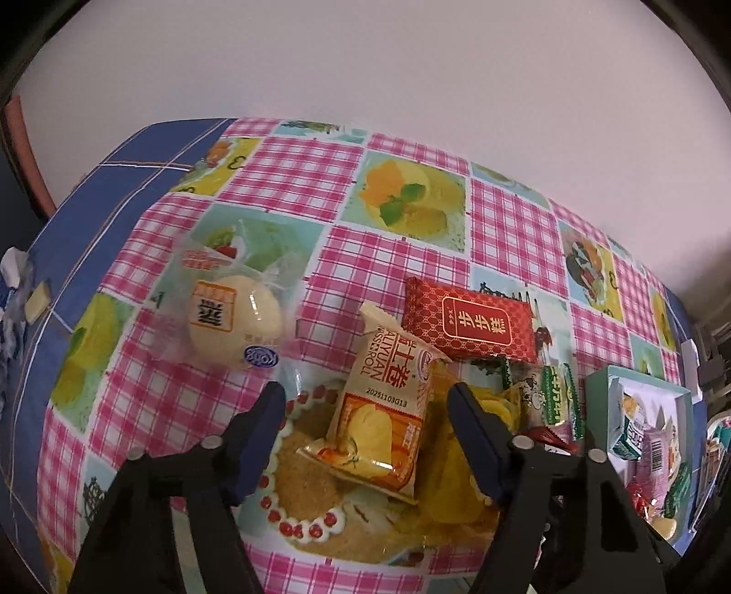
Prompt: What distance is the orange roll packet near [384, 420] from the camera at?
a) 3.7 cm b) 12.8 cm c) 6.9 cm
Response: b

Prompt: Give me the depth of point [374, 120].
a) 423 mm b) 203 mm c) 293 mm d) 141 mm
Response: c

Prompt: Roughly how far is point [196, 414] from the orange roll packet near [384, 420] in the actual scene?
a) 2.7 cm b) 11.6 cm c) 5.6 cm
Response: b

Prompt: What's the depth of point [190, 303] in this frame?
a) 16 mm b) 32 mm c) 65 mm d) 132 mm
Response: d

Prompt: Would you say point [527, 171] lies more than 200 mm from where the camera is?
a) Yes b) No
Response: a

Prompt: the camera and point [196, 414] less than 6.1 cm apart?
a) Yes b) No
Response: b

